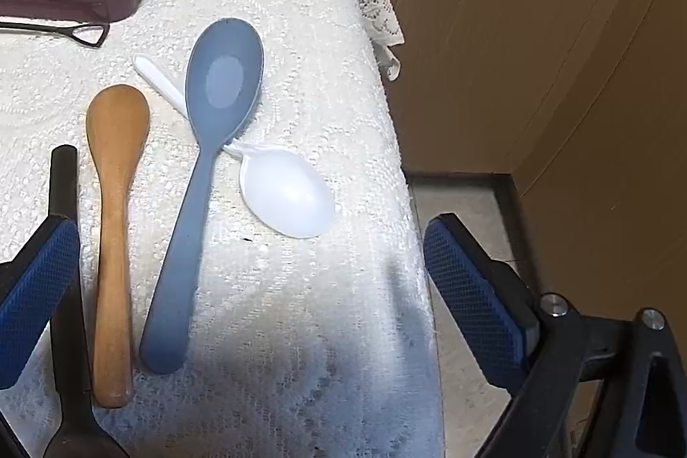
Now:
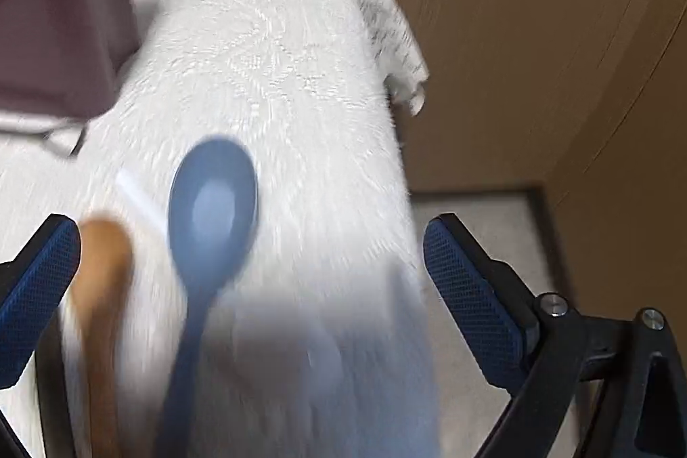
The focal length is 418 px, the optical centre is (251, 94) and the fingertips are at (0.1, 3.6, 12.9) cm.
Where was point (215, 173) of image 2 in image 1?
[226, 47]
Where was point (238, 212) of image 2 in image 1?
[246, 82]
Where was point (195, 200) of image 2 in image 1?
[209, 69]
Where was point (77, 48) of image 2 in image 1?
out of view
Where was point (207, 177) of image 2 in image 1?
[220, 51]
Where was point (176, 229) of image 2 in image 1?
[191, 91]
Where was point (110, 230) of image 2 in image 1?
[130, 94]
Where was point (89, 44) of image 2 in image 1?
out of view
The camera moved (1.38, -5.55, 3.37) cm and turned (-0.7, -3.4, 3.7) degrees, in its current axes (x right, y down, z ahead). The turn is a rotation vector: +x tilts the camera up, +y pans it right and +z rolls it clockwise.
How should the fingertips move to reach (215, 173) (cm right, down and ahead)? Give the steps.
Match in image 1: (226, 47)
Lens distortion: small
Without the rotation = (226, 47) rotated by (0.7, 3.4, -3.7) degrees = (248, 43)
Shift in y = 43 − 173 = -130 px
Pixels from centre = 43 − 94 = -51 px
Depth = (focal length × move down − pixels from centre × move ahead) / shift = (418 × (-5.55) − (-51) × 3.37) / (-130) = (-2319.9 − (-171.87)) / (-130) = -2148.03 / (-130) = 16.5 cm
Right of the camera = (x − centre x) × depth / focal length = (215 − 251) × 16.5 / 418 = -1.4 cm
Down from the camera = (y − centre y) × depth / focal length = (173 − 94) × 16.5 / 418 = 3.1 cm
From the fingertips = (right, down, depth) − fingertips = (-1.4, 3.1, 16.5) − (0.1, 3.6, 12.9) = (-1.5, -0.5, 3.6) cm
Would the fingertips close on that exact spot? no
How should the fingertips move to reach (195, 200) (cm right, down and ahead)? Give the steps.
Match in image 1: (209, 69)
Lens distortion: small
Without the rotation = (209, 69) rotated by (0.7, 3.4, -3.7) degrees = (232, 66)
Shift in y = 66 − 200 = -134 px
Pixels from centre = 66 − 94 = -28 px
Depth = (focal length × move down − pixels from centre × move ahead) / shift = (418 × (-5.55) − (-28) × 3.37) / (-134) = (-2319.9 − (-94.36)) / (-134) = -2225.54 / (-134) = 16.6 cm
Right of the camera ≈ -2.3 cm
Down from the camera ≈ 4.4 cm
From the fingertips = (right, down, depth) − fingertips = (-2.3, 4.4, 16.6) − (0.1, 3.6, 12.9) = (-2.4, 0.8, 3.7) cm
Would the fingertips close on that exact spot? no
